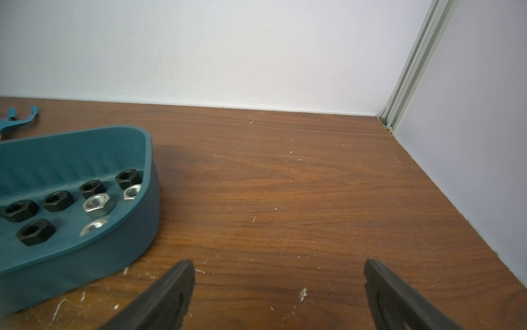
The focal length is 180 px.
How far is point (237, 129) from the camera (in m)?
0.398
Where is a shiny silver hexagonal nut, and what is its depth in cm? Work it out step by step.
Pixel: (99, 204)
Endpoints: (91, 196), (105, 214)
Size in the image = sqrt((105 - 91)**2 + (214 - 196)**2) = 23 px
Actual size ~ 2.7 cm
Depth = focal length * actual size / size in the image = 180 * 2.7 / 23 = 21.1 cm
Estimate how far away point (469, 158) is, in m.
0.292
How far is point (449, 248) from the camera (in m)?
0.207
